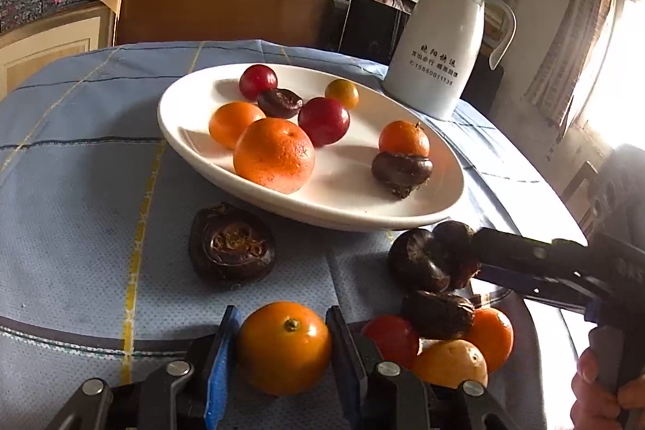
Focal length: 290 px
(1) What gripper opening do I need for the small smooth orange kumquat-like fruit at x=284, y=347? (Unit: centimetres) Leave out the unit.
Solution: 3.4
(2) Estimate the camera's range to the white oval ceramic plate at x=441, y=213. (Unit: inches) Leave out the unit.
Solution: 5.9
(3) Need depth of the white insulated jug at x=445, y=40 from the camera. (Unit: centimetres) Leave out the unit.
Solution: 30.6
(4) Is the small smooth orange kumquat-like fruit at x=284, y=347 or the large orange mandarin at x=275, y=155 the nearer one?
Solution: small smooth orange kumquat-like fruit
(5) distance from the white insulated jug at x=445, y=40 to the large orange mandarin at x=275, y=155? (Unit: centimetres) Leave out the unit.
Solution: 40.8
